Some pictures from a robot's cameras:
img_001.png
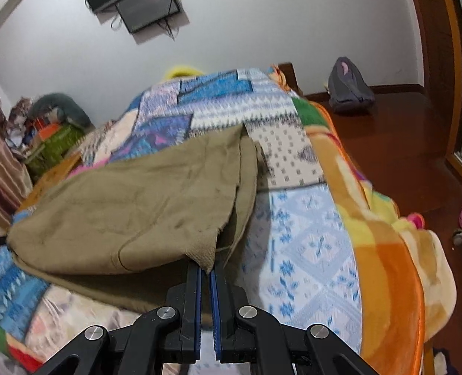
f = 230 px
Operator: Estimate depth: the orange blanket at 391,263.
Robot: 152 mm.
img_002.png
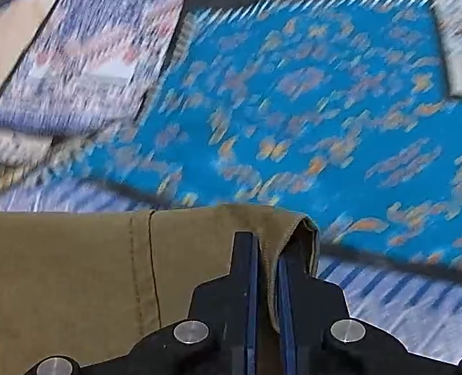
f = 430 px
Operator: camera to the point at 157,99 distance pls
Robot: 352 mm.
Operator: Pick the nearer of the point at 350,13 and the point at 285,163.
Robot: The point at 285,163.
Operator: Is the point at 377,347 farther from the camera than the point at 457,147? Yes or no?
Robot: No.
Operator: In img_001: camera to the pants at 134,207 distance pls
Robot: 231 mm.
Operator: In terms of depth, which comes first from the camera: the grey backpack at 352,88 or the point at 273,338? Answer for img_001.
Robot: The point at 273,338.
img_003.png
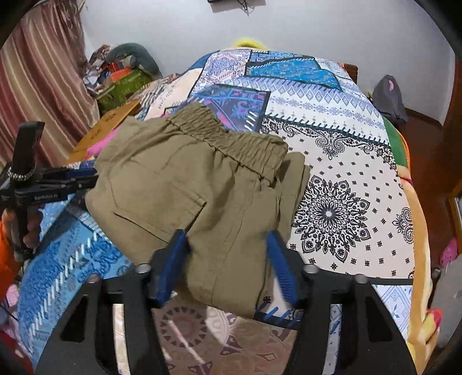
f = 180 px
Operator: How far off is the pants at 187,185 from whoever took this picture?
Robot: 150 mm.
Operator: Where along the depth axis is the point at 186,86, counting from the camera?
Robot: 518 mm.
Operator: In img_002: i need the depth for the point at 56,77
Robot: 420 mm.
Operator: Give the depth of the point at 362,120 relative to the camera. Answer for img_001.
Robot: 1337 mm.
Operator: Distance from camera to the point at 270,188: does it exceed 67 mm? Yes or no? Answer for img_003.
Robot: Yes.
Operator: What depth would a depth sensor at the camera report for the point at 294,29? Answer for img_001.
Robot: 1321 mm.
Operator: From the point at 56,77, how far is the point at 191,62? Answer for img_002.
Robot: 153 mm.
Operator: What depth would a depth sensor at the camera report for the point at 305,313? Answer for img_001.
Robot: 145 mm.
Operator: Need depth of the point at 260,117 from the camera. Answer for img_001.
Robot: 453 mm.
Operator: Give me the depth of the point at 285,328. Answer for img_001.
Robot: 71 mm.
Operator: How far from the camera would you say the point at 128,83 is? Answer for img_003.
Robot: 1229 mm.
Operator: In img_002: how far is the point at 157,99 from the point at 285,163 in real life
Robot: 151 mm.
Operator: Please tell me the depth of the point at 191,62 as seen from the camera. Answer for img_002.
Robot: 379 mm.
